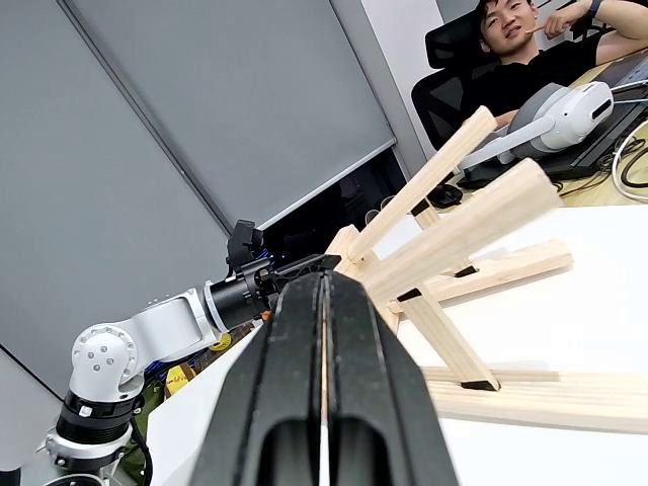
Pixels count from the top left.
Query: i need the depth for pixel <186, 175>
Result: Roughly 53.1 inches.
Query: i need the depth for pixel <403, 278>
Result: Roughly 8.1 inches.
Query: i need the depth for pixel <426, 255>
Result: Roughly 7.5 inches.
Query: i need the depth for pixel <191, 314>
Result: Roughly 11.0 inches.
